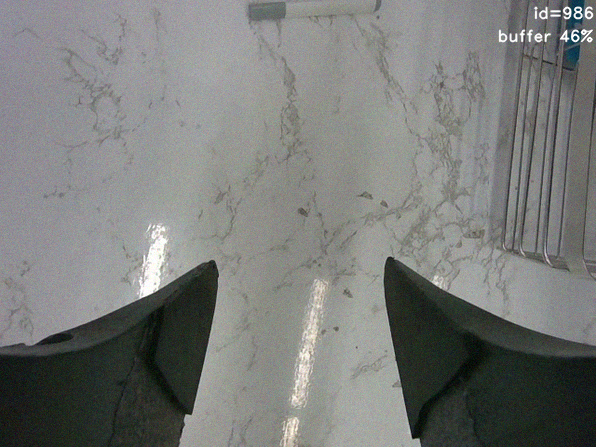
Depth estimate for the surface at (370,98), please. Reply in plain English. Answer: 34.1 cm, roughly.
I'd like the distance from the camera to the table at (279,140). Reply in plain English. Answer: Around 31.9 cm.
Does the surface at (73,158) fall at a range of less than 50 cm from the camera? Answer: yes
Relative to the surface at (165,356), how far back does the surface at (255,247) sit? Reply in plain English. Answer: That's about 22.0 cm.
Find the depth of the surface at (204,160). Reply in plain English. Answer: Around 30.3 cm.
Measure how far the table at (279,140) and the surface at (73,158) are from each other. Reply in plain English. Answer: The distance is about 16.3 cm.
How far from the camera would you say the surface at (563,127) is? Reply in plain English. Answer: Close to 40.1 cm.
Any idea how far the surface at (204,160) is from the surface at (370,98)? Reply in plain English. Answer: ~16.3 cm
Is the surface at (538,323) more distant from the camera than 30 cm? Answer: yes
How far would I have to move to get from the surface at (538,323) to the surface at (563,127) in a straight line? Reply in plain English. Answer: Around 21.9 cm, point to point.
